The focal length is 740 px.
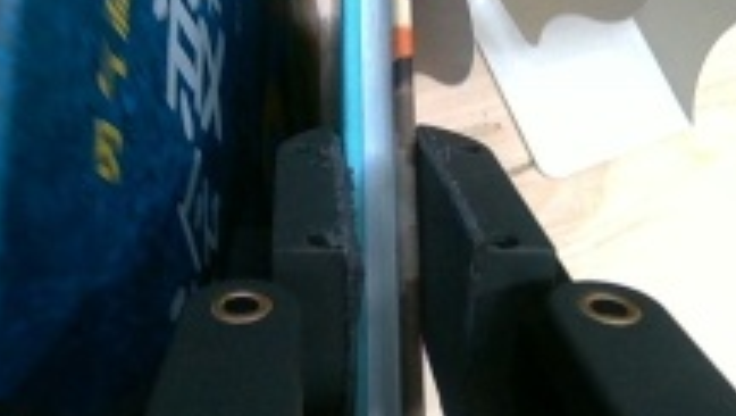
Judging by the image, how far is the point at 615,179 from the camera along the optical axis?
378 millimetres

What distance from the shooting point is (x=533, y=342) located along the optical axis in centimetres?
7.8

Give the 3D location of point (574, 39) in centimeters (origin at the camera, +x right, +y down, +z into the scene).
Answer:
(10.7, -8.9, 39.0)

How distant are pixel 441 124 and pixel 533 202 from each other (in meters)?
0.059

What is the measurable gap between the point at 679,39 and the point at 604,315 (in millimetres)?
332

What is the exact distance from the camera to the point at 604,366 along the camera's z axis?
0.066m

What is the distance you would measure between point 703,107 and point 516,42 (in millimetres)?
102

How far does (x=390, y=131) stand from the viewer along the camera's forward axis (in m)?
0.108

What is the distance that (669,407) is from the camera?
0.061m

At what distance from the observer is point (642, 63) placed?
0.390 m

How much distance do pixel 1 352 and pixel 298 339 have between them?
0.047m

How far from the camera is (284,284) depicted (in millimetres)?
80

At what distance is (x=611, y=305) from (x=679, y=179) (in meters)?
0.333

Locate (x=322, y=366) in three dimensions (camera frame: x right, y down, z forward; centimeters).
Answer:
(-0.5, 1.7, 8.1)

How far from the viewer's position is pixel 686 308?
0.369m

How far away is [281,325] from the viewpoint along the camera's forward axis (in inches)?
2.78

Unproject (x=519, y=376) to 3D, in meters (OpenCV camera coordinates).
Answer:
(0.016, 0.018, 0.083)

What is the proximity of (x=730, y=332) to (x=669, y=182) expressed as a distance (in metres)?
0.075
